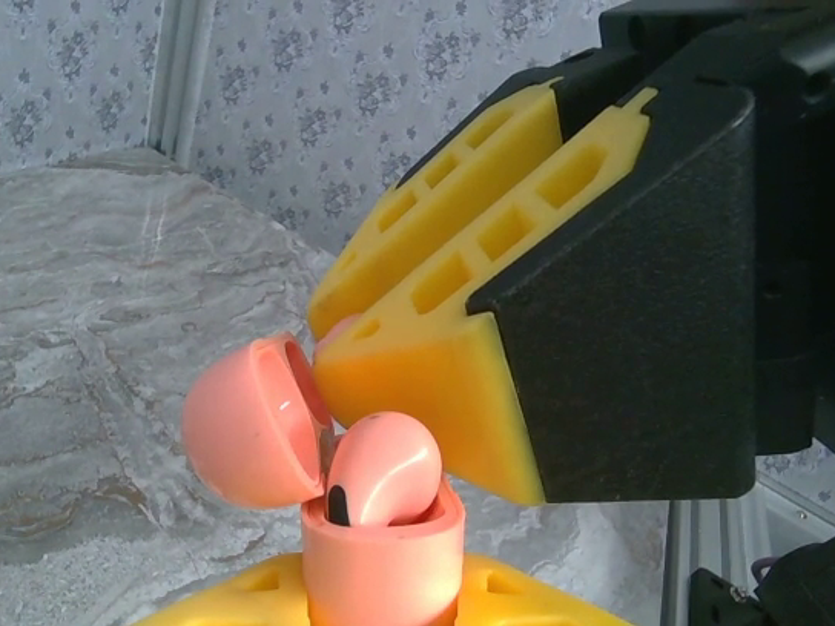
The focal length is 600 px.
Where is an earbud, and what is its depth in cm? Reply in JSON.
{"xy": [386, 471], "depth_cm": 7.7}
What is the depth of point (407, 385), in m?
0.089
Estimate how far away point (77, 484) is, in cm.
36.4
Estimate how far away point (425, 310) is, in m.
0.093
